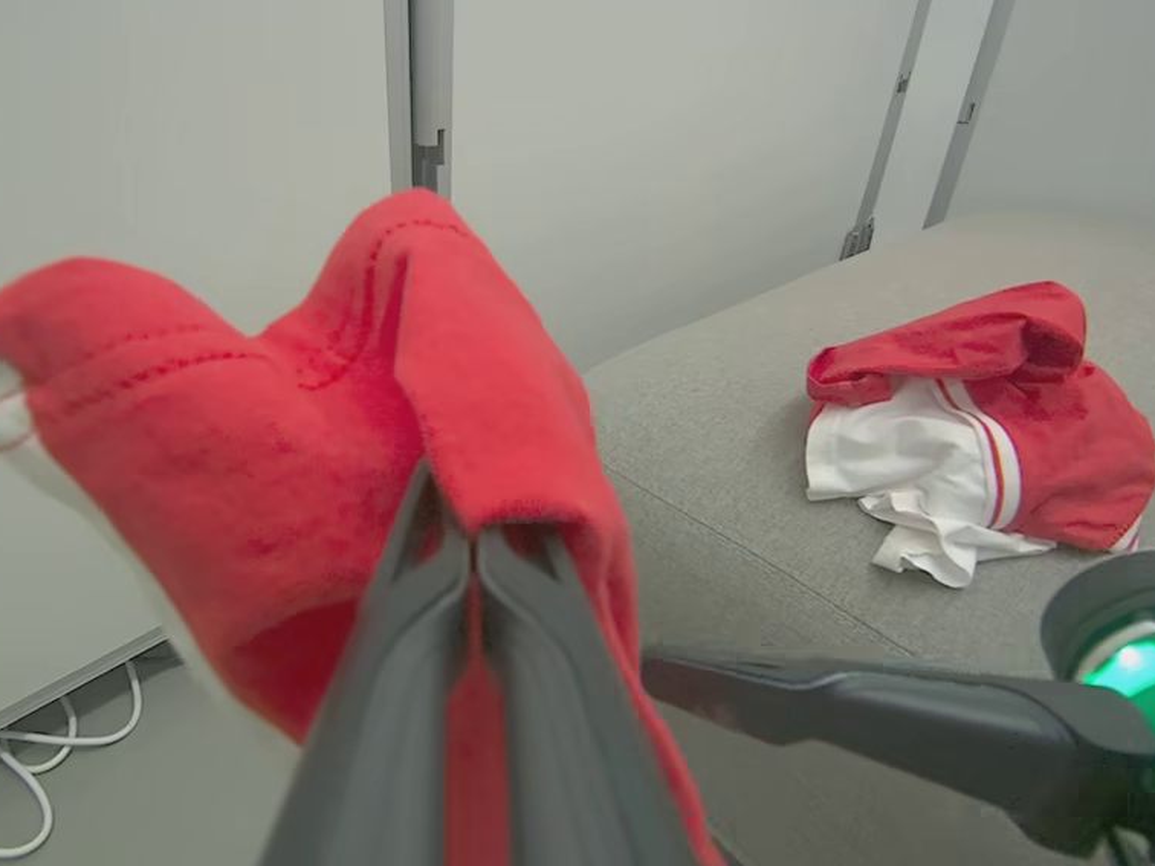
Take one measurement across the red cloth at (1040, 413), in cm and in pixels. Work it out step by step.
Physical span ≈ 16.7 cm
Edges: (908, 322), (1153, 492)
Span in pixels = √((1153 - 908)² + (492 - 322)²) = 298 px
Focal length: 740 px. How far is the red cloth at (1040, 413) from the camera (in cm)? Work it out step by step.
Distance = focal length · physical span / span in pixels = 740 · 16.7 / 298 = 41.5 cm
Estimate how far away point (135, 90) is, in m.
0.522
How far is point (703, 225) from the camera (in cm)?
108.9
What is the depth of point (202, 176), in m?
0.580
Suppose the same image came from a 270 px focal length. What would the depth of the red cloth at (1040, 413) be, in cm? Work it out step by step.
Distance = focal length · physical span / span in pixels = 270 · 16.7 / 298 = 15.1 cm
